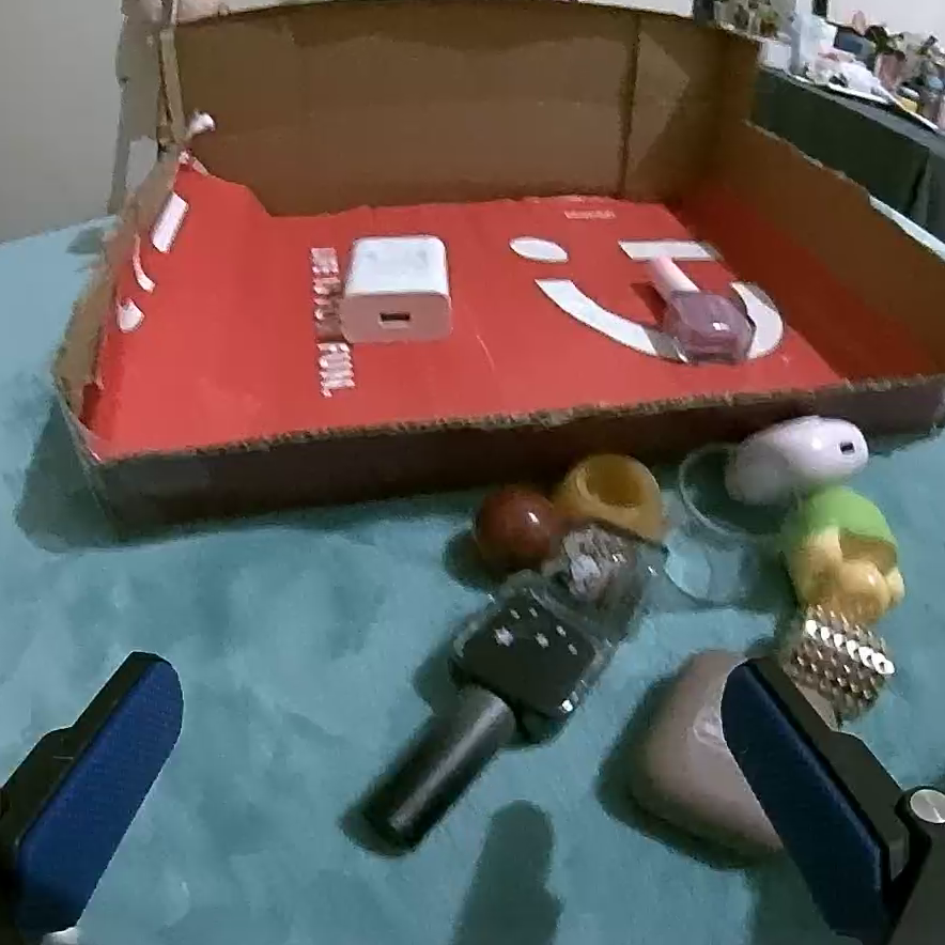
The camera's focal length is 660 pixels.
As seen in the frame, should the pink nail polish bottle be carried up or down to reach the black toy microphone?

Down

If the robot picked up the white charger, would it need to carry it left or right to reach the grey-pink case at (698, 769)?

Right

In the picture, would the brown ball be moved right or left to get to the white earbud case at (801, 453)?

Right

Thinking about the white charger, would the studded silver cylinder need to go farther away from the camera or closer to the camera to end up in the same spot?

Farther

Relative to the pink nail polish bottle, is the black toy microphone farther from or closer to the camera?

Closer

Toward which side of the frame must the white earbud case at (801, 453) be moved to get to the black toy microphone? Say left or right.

Left

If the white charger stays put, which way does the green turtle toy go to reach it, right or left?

Left

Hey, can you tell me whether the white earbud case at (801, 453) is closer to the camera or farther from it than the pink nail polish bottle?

Closer

